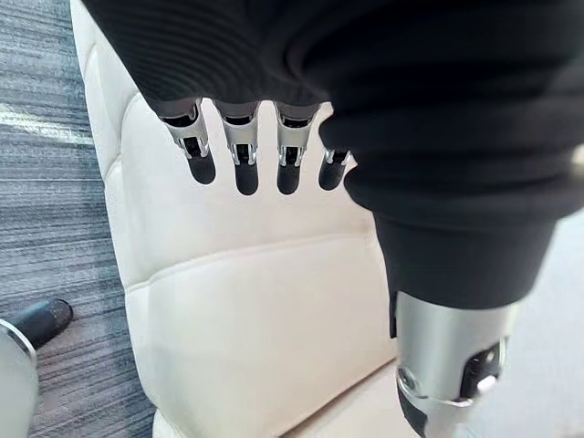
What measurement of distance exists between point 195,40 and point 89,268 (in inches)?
26.60

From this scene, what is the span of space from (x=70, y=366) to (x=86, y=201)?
1.094 ft

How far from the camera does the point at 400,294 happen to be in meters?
0.072

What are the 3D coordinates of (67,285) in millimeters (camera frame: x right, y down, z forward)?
(-466, 117, 554)

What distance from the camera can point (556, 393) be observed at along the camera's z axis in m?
0.408

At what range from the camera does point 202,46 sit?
64 mm

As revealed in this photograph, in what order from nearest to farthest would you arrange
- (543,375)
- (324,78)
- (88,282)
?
(324,78)
(543,375)
(88,282)

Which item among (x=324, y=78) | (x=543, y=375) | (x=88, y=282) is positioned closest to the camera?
(x=324, y=78)

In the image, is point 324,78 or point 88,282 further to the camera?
point 88,282

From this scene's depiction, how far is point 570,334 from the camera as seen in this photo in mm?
384

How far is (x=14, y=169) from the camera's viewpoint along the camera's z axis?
553 mm

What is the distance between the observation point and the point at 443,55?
43mm

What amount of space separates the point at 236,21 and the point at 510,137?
56 millimetres

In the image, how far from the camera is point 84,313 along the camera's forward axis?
1.833 ft

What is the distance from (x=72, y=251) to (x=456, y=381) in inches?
28.04

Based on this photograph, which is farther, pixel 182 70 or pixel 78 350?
pixel 78 350

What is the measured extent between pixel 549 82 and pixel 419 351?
0.209 ft

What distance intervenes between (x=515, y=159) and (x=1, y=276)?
751 mm

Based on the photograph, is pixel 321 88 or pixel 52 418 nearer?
pixel 321 88

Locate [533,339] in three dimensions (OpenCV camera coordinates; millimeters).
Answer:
(357, 173, 419)

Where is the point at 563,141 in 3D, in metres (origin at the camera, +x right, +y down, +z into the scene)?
(0.045, -0.014, 0.047)

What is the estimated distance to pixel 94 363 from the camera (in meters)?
0.550

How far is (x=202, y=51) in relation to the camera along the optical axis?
0.066m
